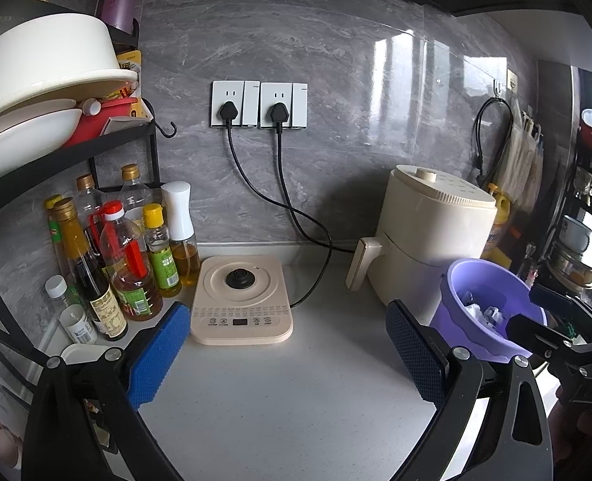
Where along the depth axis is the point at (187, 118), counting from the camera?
38.3 cm.
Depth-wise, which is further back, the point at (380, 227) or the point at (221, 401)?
The point at (380, 227).
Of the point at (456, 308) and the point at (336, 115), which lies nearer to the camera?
The point at (456, 308).
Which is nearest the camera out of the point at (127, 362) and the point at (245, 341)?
The point at (127, 362).
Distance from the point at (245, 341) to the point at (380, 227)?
33.0 cm.
